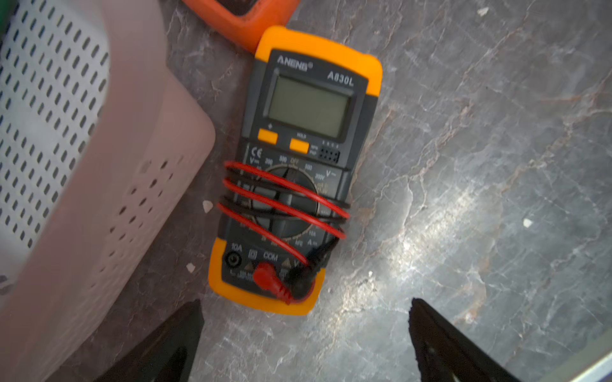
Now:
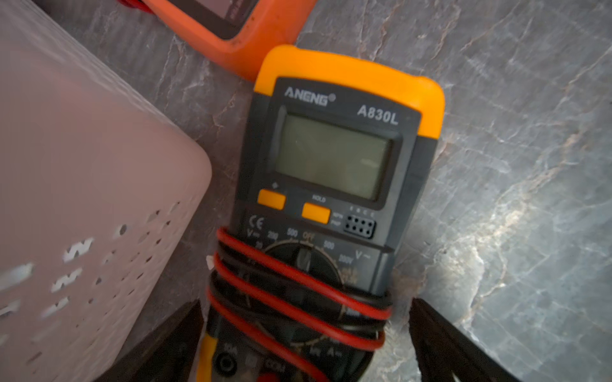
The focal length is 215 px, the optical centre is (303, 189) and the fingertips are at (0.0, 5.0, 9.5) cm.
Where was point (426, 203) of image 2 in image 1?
[376, 152]
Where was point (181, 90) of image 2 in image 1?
[182, 58]
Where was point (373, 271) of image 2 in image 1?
[338, 184]
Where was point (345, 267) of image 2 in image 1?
[319, 182]
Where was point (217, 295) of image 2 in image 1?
[229, 204]
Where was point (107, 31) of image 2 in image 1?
out of view
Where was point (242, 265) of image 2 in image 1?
[249, 181]
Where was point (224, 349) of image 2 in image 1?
[232, 248]
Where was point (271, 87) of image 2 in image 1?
[267, 55]
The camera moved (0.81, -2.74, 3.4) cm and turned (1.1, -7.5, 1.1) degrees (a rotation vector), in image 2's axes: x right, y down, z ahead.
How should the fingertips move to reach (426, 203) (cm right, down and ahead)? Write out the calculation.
In image 1: (376, 152)
Lens distortion: small
With the camera's turn undone = (376, 152) rotated by (-1.1, 7.5, -1.1) degrees = (408, 153)
Disparity in y = 153 - 203 = -50 px
Pixels from centre = 153 - 189 = -36 px
Depth = (focal length × move down - pixels from centre × move ahead) / disparity = (215 × (-2.74) - (-36) × 3.4) / (-50) = (-589.1 - (-122.4)) / (-50) = -466.7 / (-50) = 9.3 cm
Right of the camera = (x - centre x) × depth / focal length = (426 - 303) × 9.3 / 215 = 5.3 cm
Down from the camera = (y - centre y) × depth / focal length = (203 - 189) × 9.3 / 215 = 0.6 cm
Offset = (right, down, depth) - fingertips = (5.3, 0.6, 9.3) - (0.0, 5.0, 9.5) = (5.3, -4.4, -0.2) cm
Would closing now pinch that exact spot? no
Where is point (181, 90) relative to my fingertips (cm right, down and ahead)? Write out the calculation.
In image 1: (182, 58)
Lens distortion: small
With the camera's turn undone = (182, 58) rotated by (-1.1, 7.5, -1.1) degrees = (216, 73)
Disparity in x = 216 - 181 = 35 px
Pixels from centre = 216 - 303 = -87 px
Depth = (focal length × move right - pixels from centre × move ahead) / disparity = (215 × 0.81 - (-87) × 3.4) / 35 = (174.15 - (-295.8)) / 35 = 469.95 / 35 = 13.4 cm
Right of the camera ≈ -7.6 cm
Down from the camera ≈ -5.8 cm
Offset = (right, down, depth) - fingertips = (-7.6, -5.8, 13.4) - (0.0, 5.0, 9.5) = (-7.6, -10.8, 3.9) cm
Would closing now pinch that exact spot? no
